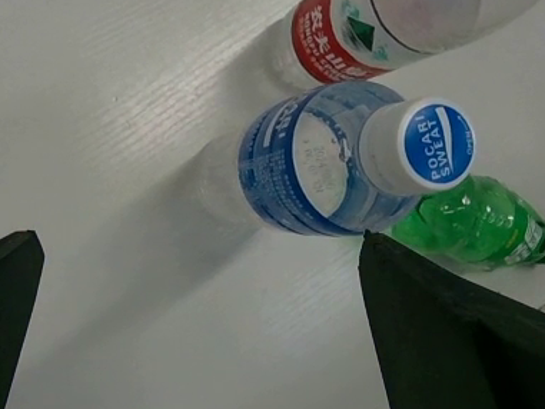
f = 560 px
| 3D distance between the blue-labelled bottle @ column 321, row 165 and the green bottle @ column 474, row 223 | 7.5 in |
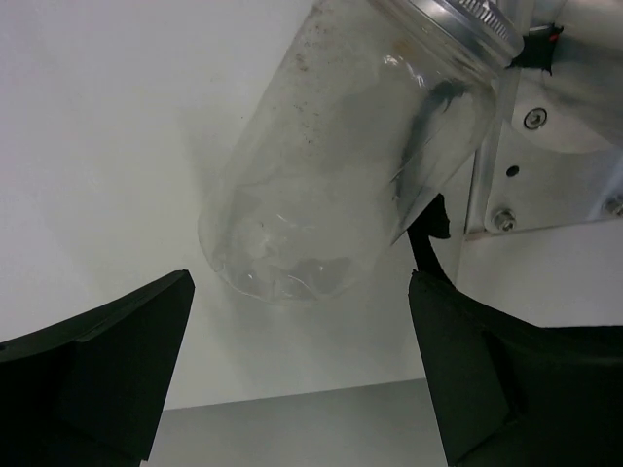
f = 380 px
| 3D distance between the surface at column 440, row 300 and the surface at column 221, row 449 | 14.5 in |
